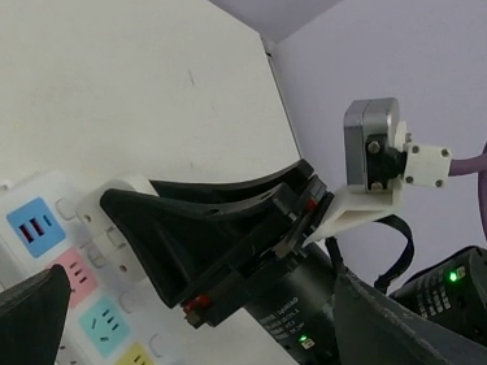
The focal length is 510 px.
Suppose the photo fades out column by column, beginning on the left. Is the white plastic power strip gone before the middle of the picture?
Yes
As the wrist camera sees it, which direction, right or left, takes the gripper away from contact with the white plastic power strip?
Right
